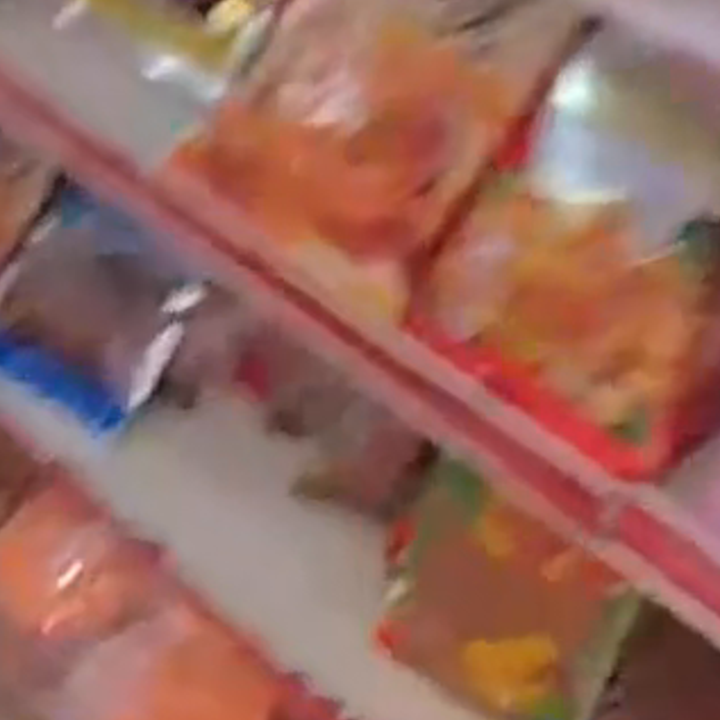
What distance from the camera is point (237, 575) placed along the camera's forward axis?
1.122m

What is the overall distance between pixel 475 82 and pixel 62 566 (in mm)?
714

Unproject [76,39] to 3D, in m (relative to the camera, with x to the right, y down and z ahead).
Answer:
(-0.185, -0.210, 0.930)

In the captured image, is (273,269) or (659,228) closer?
(659,228)

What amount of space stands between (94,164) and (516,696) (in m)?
0.440

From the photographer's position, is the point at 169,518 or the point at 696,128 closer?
the point at 696,128

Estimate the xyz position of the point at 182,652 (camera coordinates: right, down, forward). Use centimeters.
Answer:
(-13.1, 21.8, 106.0)

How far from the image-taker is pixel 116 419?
1155 millimetres

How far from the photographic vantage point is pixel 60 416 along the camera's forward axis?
3.855 feet

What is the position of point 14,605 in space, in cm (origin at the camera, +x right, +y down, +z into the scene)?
(-31.5, 22.4, 130.8)

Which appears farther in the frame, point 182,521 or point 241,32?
point 182,521

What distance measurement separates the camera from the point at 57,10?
3.099 ft

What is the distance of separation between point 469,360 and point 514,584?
28.8 centimetres

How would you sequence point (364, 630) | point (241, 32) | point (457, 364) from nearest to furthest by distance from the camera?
point (457, 364), point (241, 32), point (364, 630)

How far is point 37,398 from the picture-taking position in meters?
1.195

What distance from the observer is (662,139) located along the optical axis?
66.7cm

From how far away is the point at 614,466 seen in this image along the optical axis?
65.6 cm

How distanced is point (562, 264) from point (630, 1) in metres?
0.236

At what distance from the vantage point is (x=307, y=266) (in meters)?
0.752

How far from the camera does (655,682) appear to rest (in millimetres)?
895

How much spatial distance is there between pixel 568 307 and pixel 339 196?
0.498 ft

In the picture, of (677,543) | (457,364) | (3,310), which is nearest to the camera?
(677,543)

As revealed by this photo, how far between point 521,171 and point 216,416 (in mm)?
482
